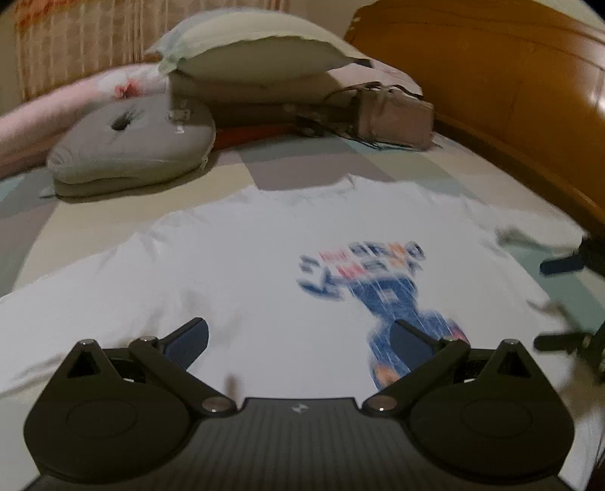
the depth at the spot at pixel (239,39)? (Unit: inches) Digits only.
15
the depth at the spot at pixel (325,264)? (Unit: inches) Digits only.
11
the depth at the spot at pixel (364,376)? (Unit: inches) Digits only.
7
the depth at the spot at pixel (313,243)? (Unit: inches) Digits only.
12
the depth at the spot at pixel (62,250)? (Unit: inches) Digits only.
10
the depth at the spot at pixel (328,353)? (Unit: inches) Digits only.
8
